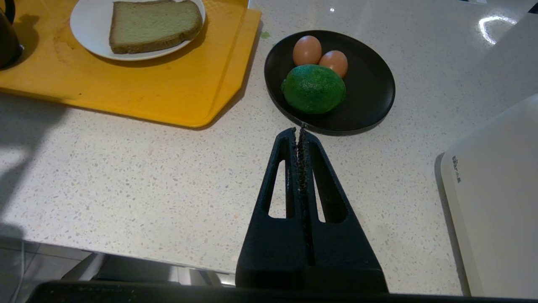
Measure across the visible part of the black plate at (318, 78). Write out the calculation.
True span ≈ 19.9 cm
Edges: (265, 61), (392, 103)
Apparent span = √((392 - 265)² + (103 - 61)²) = 134 px
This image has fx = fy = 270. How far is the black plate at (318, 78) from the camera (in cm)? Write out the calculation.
Distance = focal length × true span / apparent span = 270 × 19.9 / 134 = 40.1 cm
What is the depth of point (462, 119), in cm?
42.2
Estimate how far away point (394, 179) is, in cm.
36.1
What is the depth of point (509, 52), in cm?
50.7
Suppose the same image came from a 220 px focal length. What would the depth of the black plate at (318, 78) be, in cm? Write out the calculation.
Distance = focal length × true span / apparent span = 220 × 19.9 / 134 = 32.7 cm
